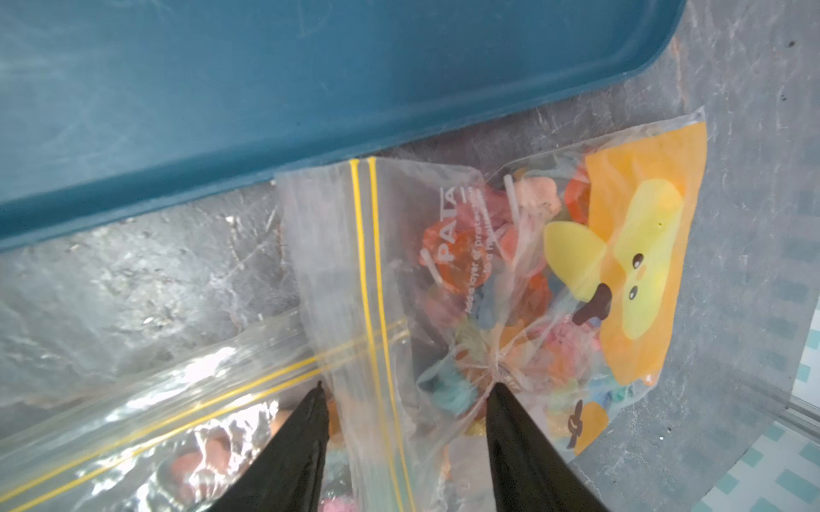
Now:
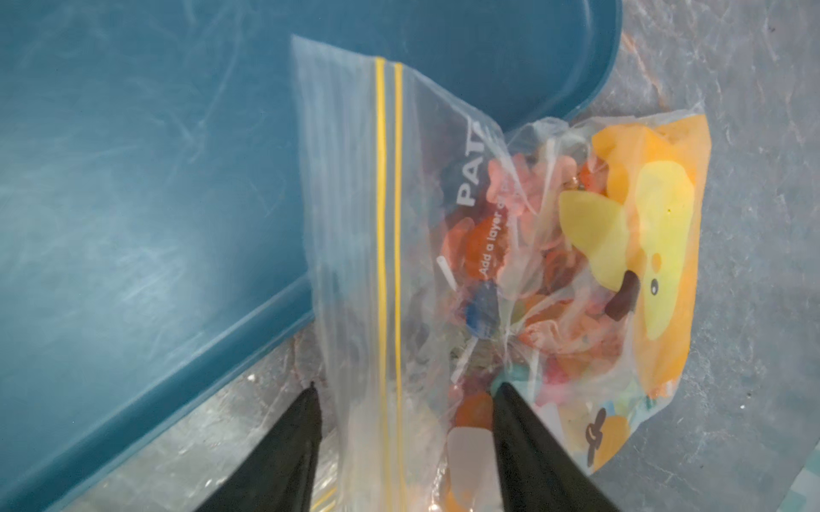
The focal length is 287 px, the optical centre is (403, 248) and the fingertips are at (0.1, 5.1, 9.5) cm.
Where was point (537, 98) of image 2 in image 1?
[588, 54]
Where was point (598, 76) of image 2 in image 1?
[647, 56]
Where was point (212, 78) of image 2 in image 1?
out of view
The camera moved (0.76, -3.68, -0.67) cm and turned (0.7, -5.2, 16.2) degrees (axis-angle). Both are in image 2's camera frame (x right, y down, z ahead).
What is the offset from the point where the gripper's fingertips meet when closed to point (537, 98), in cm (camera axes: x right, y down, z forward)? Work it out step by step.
Match in image 1: (588, 54)
Lens distortion: small
Corrected for the turn = (588, 54) rotated by (-0.7, 5.2, -16.2) degrees = (559, -1)
Disparity in y = -1 − 98 = -99 px
Pixels from centre = -1 − 248 = -249 px
Depth = (focal length × move down − pixels from centre × move ahead) / disparity = (287 × (-3.68) − (-249) × (-0.67)) / (-99) = (-1056.16 − 166.83) / (-99) = -1222.99 / (-99) = 12.4 cm
Right of the camera ≈ 5.8 cm
Down from the camera ≈ -6.0 cm
From the fingertips = (right, down, depth) − fingertips = (5.8, -6.0, 12.4) − (0.1, 5.1, 9.5) = (5.7, -11.1, 2.9) cm
Would closing now pinch that exact spot? no
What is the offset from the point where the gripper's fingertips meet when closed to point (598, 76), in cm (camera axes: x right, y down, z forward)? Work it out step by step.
Match in image 1: (647, 56)
Lens distortion: small
Corrected for the turn = (647, 56) rotated by (-0.7, 5.2, -16.2) degrees = (623, -21)
Disparity in y = -21 − 76 = -97 px
Pixels from centre = -21 − 248 = -269 px
Depth = (focal length × move down − pixels from centre × move ahead) / disparity = (287 × (-3.68) − (-269) × (-0.67)) / (-97) = (-1056.16 − 180.23) / (-97) = -1236.39 / (-97) = 12.7 cm
Right of the camera ≈ 8.7 cm
Down from the camera ≈ -7.0 cm
From the fingertips = (right, down, depth) − fingertips = (8.7, -7.0, 12.7) − (0.1, 5.1, 9.5) = (8.6, -12.1, 3.2) cm
Would closing now pinch that exact spot? no
